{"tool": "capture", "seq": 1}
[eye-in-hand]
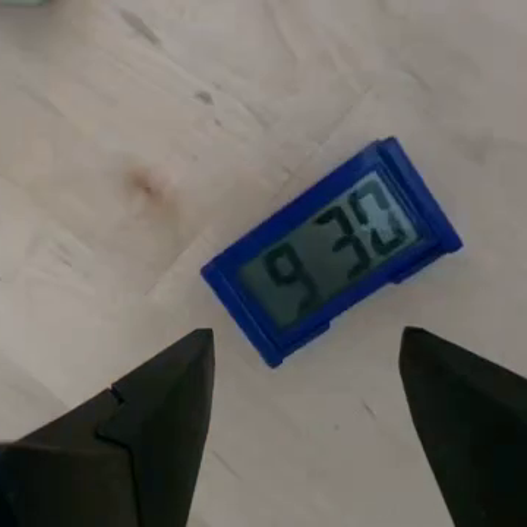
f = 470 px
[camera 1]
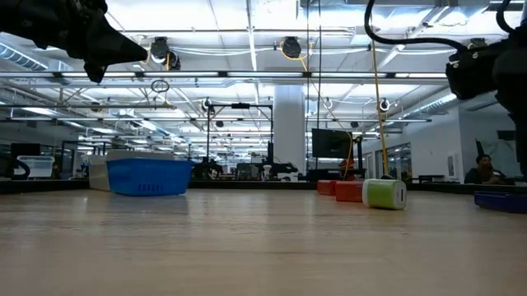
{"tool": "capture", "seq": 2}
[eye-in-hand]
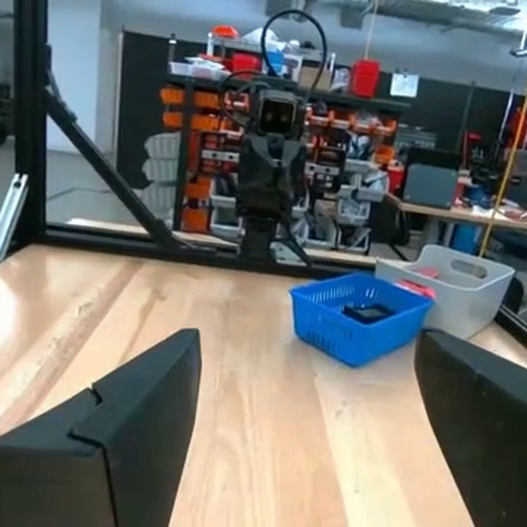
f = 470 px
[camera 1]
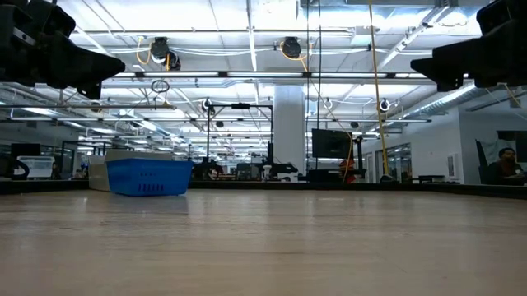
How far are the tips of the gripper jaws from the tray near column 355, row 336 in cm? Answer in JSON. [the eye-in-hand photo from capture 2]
{"result_cm": 39.4}
